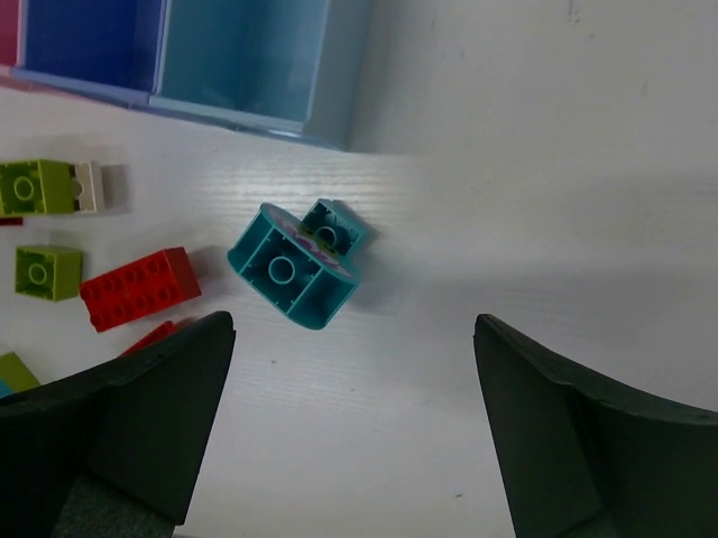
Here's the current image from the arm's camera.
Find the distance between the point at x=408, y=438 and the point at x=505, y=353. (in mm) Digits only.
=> 176
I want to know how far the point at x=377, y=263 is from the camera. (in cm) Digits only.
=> 25.8
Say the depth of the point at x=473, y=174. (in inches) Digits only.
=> 9.5
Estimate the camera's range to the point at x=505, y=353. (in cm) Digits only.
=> 11.4
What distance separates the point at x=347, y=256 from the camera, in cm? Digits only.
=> 24.1
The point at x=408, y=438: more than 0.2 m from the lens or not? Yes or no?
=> yes
